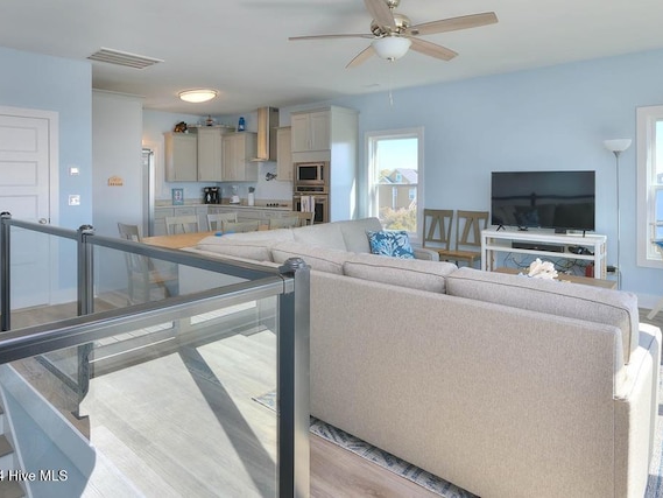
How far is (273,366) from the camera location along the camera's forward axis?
1.14m

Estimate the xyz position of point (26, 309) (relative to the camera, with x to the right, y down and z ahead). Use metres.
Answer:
(-1.88, 0.37, 2.86)

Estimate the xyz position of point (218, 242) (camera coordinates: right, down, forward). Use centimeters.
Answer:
(-76, -5, 313)

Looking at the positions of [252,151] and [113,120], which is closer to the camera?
[113,120]

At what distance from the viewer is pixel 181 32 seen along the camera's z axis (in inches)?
161

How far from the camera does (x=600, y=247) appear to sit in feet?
15.8

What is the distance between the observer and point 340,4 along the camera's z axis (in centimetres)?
349

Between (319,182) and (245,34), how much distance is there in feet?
9.90

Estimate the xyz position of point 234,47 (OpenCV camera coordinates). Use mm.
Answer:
(-944, -1968, 4536)

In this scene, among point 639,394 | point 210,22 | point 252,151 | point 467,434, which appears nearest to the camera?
point 639,394

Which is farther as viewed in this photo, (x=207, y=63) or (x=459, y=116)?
(x=459, y=116)

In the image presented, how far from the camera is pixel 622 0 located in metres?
3.44

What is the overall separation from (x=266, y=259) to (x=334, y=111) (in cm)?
445

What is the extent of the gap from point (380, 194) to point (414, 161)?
2.48 ft

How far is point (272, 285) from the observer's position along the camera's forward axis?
3.30ft

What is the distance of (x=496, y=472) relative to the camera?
1.82m

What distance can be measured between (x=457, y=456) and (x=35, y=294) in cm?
262

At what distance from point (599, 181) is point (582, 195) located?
0.27m

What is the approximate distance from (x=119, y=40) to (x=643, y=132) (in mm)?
5284

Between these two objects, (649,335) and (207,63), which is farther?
(207,63)

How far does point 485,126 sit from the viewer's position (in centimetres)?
591

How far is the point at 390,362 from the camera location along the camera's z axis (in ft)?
6.91

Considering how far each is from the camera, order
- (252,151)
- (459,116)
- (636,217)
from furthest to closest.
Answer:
(252,151), (459,116), (636,217)
